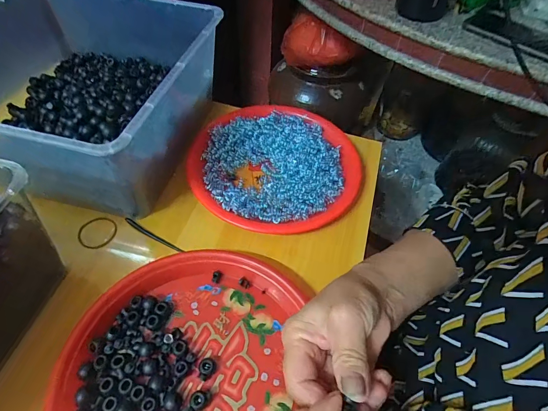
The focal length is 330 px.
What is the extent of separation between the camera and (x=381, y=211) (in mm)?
988

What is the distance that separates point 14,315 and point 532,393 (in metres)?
0.444

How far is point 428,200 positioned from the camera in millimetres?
989

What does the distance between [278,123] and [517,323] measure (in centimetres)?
37.9

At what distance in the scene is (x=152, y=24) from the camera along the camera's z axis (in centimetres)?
49.3

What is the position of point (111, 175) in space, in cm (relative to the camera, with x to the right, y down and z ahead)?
(-16.2, -3.0, 33.4)

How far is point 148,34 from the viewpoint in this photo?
1.671 feet

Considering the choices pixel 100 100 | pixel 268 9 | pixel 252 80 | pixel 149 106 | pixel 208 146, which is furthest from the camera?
pixel 252 80

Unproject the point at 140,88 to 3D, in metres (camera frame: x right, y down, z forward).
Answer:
(-0.174, -0.153, 0.436)

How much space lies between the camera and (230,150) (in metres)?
0.466

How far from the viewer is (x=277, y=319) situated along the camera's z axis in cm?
34.7

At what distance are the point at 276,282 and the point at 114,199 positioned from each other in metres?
0.209

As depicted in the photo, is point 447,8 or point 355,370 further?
point 447,8

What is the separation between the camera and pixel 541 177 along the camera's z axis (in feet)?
0.791

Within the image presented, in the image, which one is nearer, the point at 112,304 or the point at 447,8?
the point at 112,304

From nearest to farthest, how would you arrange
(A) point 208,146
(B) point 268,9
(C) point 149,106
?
1. (C) point 149,106
2. (A) point 208,146
3. (B) point 268,9

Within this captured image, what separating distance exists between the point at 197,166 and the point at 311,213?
0.547ft

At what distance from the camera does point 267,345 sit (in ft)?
1.082

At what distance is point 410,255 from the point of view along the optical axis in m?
0.308

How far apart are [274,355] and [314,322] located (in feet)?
0.338

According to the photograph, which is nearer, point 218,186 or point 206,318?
point 206,318

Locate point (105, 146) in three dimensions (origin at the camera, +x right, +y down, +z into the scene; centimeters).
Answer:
(-14.4, -5.0, 28.5)

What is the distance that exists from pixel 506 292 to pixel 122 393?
308mm
